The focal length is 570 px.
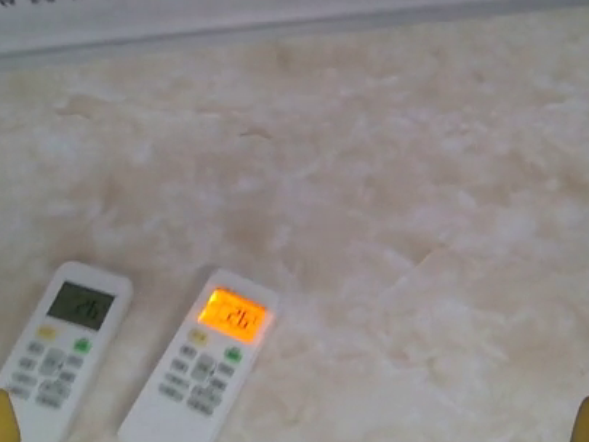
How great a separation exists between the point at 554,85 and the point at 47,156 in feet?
1.537

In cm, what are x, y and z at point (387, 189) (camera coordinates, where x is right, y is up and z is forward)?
(7.6, 2.6, 46.9)

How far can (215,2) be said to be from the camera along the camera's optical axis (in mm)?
555

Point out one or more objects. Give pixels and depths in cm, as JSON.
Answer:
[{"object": "orange-lit remote", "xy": [198, 377], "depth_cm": 36.4}, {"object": "table", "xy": [490, 221], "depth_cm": 45.9}, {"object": "grey-screened remote", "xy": [67, 355], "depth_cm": 36.3}]

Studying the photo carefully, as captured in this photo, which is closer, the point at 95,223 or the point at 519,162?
the point at 95,223

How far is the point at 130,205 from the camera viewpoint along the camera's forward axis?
44.5 cm

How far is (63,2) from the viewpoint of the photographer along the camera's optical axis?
51.7cm

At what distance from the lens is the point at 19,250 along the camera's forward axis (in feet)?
1.368

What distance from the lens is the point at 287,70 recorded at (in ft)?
1.756

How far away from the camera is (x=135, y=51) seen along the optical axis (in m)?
0.539

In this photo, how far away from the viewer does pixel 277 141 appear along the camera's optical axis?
0.489 m

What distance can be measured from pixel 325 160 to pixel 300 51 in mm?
135

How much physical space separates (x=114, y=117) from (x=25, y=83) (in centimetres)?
9.2

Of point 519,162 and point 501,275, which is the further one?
point 519,162

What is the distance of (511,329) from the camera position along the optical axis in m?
0.410

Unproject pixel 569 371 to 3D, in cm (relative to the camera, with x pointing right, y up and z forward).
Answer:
(19.0, -10.4, 39.6)

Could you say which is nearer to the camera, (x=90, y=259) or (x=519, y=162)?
(x=90, y=259)

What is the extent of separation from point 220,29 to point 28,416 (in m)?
0.390
